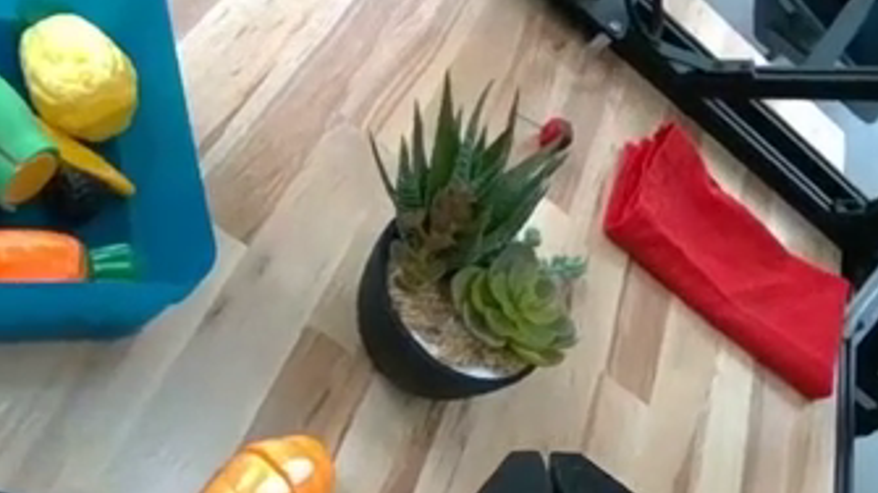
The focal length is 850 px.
Is a right pan the correct fix for the tub at pixel (174, 200) being off-centre?
no
Swinging the camera left or right: which one points it more away from the lemon?
right
